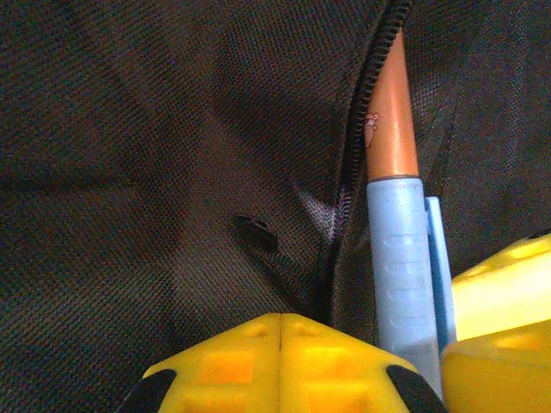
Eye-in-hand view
> When the yellow block seen at column 502, row 294 is dragged toward the photo's centre, which side of it leads, right or left?
a: right
b: left
b
> Measuring the gap starting at the gripper and ending at the yellow block seen at column 502, row 294, which direction would the ruler point, from the camera's view, left or right?
a: left
b: right
b
